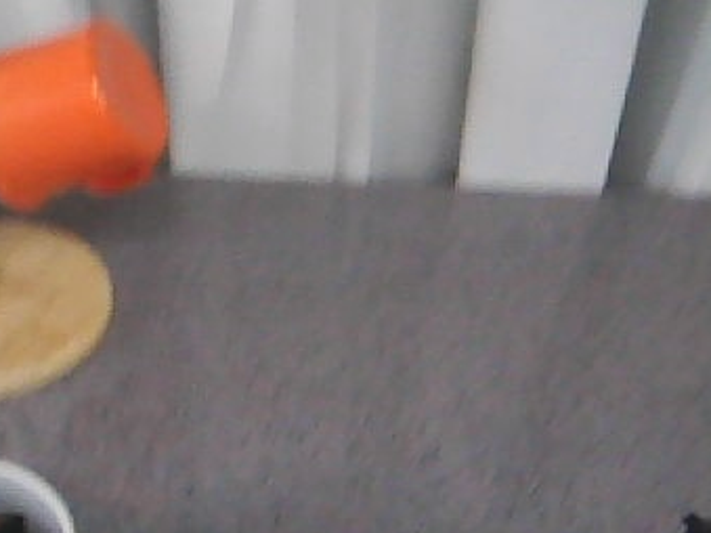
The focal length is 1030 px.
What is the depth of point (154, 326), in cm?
54.0
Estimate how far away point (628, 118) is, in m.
0.632
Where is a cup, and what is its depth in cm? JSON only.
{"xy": [61, 114], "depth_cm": 42.9}
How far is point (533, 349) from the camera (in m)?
0.551
